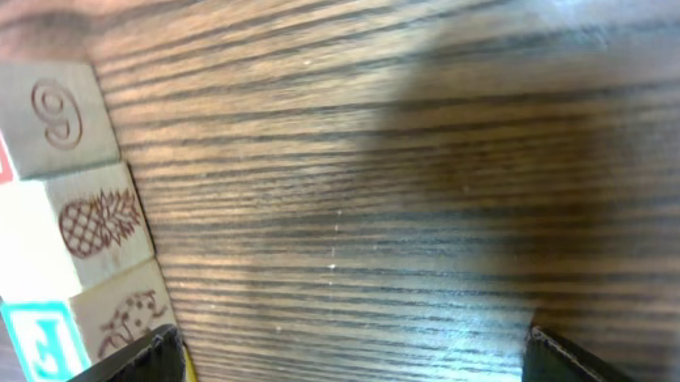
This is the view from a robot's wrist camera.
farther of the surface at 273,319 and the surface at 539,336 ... The surface at 273,319
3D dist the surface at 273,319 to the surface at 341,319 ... 22 mm
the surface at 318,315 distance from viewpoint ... 116 mm
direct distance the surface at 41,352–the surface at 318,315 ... 77 mm
